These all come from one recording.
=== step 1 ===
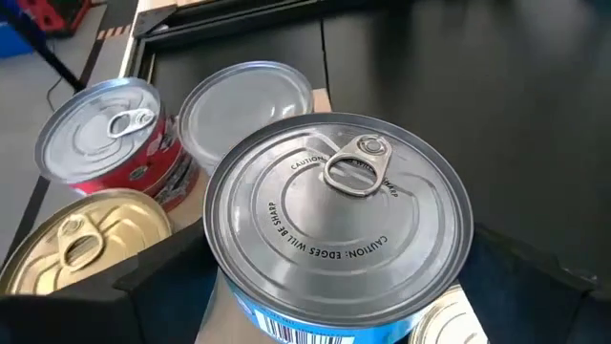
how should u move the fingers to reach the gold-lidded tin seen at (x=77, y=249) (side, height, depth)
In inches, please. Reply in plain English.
Move 5.2 inches left, 1.5 inches down and 1.6 inches forward.
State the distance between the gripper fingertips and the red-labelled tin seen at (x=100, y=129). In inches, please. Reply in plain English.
The red-labelled tin seen at (x=100, y=129) is 7.2 inches away.
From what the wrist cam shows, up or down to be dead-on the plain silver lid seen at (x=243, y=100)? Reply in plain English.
Up, toward the plain silver lid seen at (x=243, y=100).
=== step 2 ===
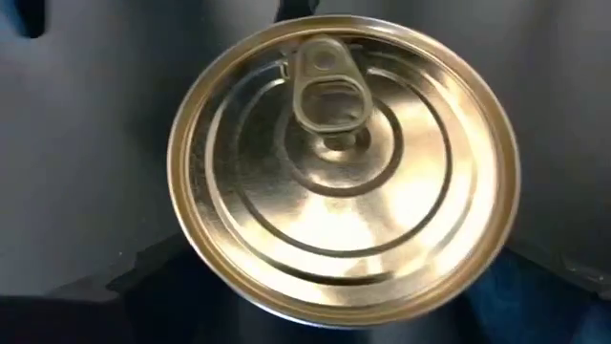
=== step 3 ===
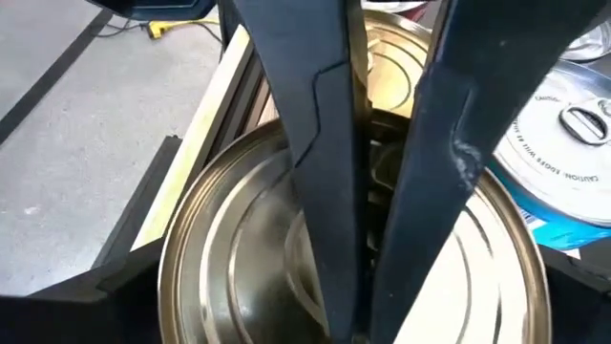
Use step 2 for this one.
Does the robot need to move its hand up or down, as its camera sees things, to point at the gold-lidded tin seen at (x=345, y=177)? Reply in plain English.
Go up.
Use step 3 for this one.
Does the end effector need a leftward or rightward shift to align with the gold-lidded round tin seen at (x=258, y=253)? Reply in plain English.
Left, I think.
